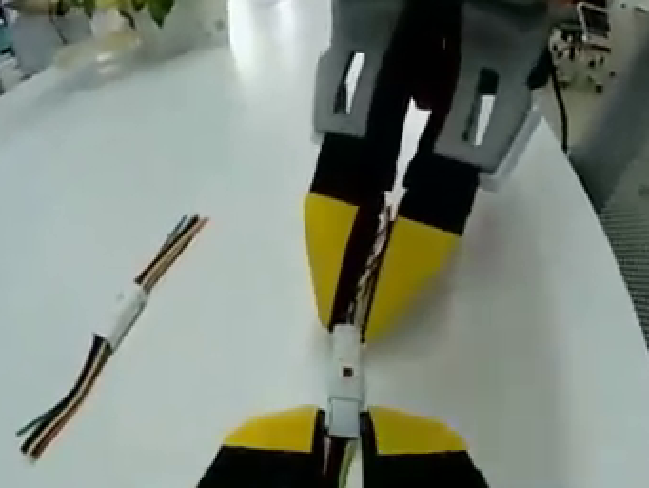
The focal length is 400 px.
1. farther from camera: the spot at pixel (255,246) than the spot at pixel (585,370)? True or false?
True
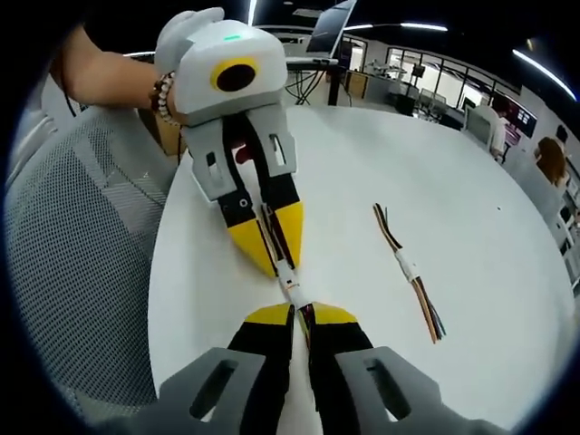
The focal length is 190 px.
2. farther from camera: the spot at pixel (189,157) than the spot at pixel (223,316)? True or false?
True
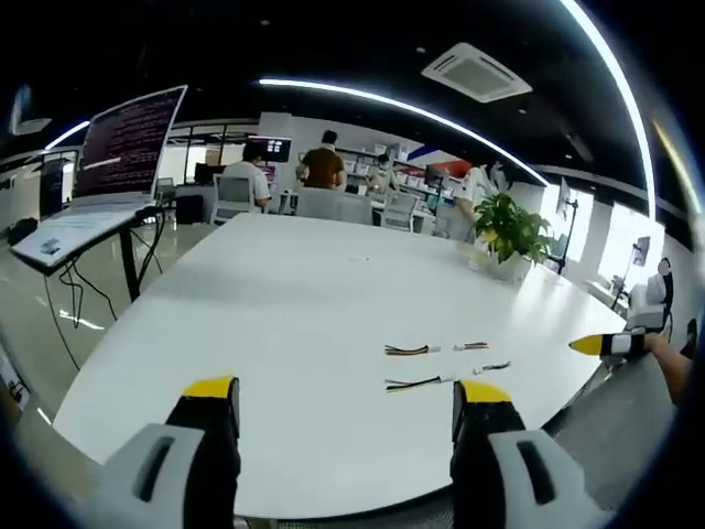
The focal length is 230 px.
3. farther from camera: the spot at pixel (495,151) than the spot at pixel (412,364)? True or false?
True
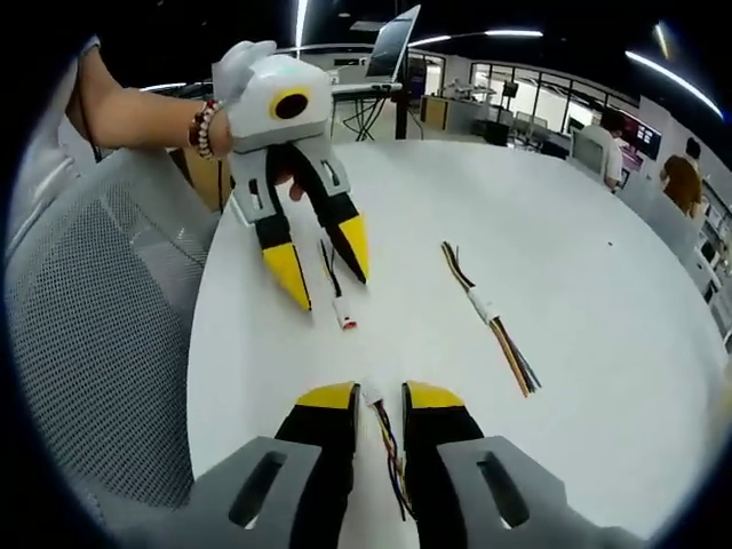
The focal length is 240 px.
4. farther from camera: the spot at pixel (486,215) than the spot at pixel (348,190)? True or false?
True
